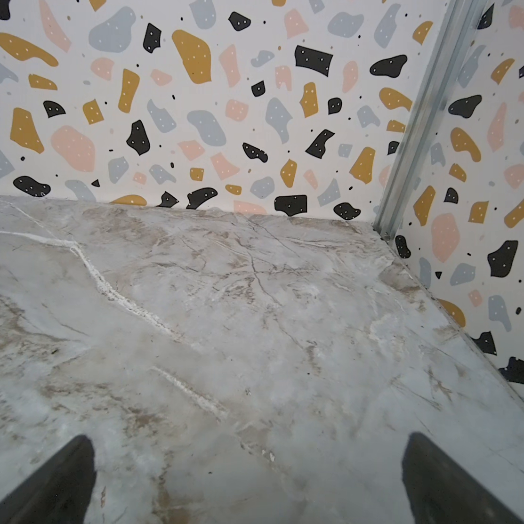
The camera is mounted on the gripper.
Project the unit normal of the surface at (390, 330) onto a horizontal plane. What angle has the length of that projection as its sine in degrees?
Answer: 0°.
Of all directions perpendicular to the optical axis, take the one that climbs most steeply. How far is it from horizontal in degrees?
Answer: 58°.
